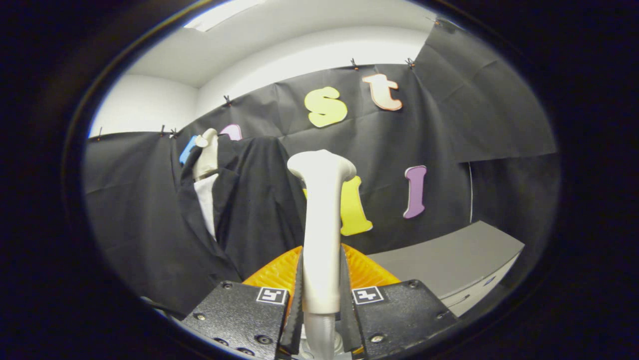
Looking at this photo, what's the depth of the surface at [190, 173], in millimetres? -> 341
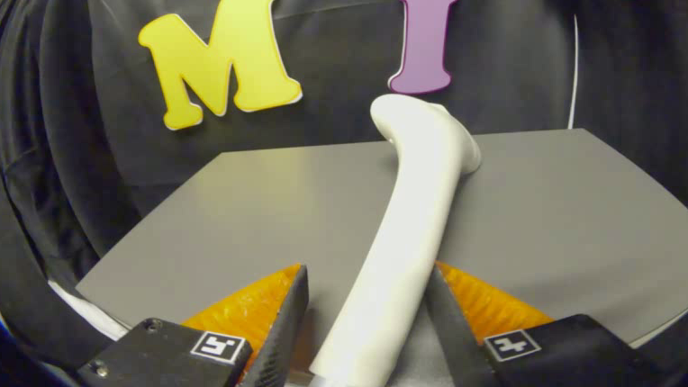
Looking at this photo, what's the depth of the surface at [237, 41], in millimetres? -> 504
